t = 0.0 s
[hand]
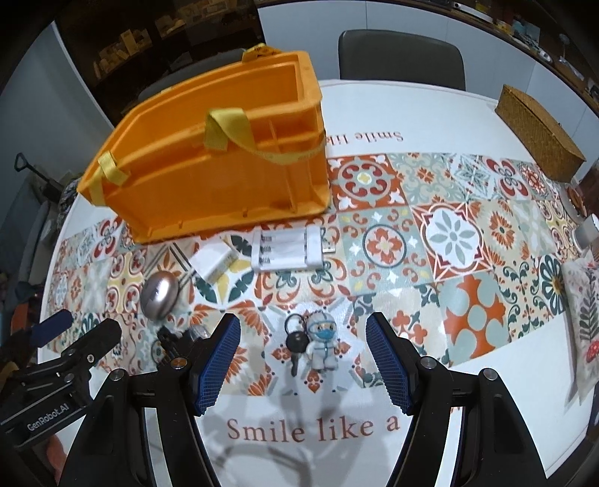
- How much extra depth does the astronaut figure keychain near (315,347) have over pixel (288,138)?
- Something like 2.7 cm.
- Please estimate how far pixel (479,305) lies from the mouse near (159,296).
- Just about 35.9 cm.
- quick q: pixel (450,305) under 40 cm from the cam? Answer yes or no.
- yes
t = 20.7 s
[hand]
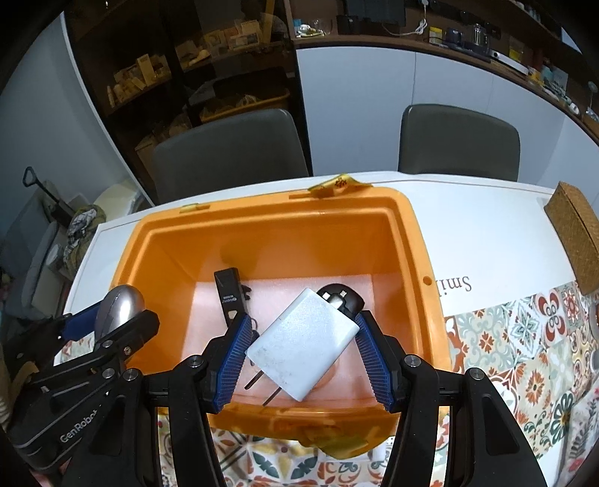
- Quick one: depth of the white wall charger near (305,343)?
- Estimated at 10.1 cm.
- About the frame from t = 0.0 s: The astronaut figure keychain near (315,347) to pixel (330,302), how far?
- It's about 5.1 cm.
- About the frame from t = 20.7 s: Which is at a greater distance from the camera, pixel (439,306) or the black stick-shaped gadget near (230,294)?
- I think the black stick-shaped gadget near (230,294).
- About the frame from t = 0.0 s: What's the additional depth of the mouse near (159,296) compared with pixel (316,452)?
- Looks like 5.9 cm.
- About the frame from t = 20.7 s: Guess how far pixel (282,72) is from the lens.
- Maybe 86.0 cm.
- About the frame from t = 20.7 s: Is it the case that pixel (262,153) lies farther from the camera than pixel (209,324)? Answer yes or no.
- yes
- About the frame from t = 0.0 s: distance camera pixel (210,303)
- I'd say 24.2 cm.
